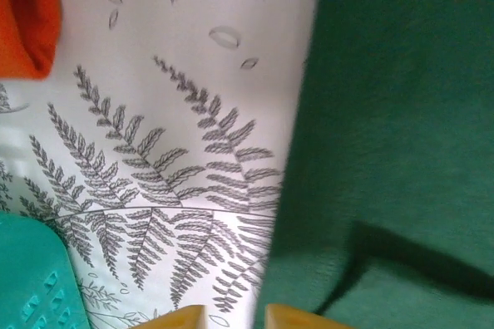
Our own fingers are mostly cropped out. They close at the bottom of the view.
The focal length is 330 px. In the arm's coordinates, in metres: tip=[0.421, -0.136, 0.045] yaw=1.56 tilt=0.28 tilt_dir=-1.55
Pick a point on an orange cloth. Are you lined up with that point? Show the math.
Orange cloth: at (8, 35)
Where the gripper would land: (257, 260)
Offset right in the image ≈ -0.063 m
Offset up in the image ≈ 0.075 m
Image right, in the arm's axes = (cos(yaw), sin(yaw)) = (cos(1.56), sin(1.56)) = (0.011, 1.000)
Image up, in the arm's axes = (-sin(yaw), cos(yaw)) = (-1.000, 0.011)
Move = offset right · image right + offset up · image up = -0.063 · (0.011, 1.000) + 0.075 · (-1.000, 0.011) = (-0.076, -0.062) m
Target = tip + move = (0.421, -0.136) + (-0.076, -0.062) = (0.345, -0.198) m
Length of the move = √((-0.076)² + (-0.062)²) = 0.098 m
Lined up (within 0.02 m)? 0.098 ≥ 0.02, so no
